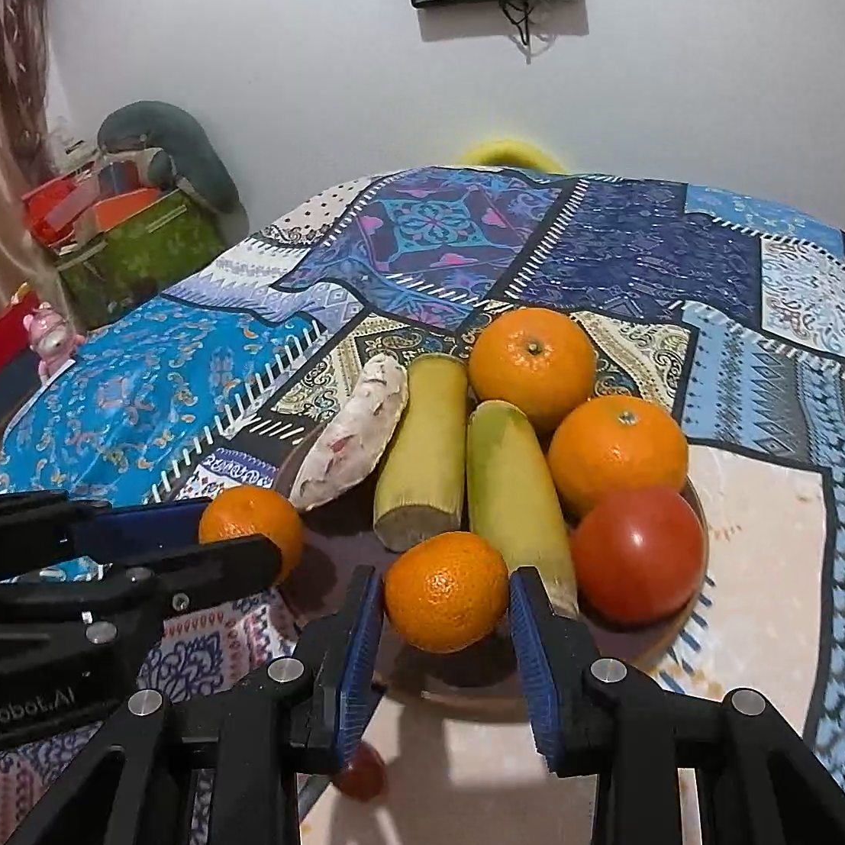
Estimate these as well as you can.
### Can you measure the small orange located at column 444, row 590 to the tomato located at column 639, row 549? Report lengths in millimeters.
Roughly 72mm

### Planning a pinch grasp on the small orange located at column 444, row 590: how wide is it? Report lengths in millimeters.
Roughly 32mm

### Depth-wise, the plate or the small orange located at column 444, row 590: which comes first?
The small orange

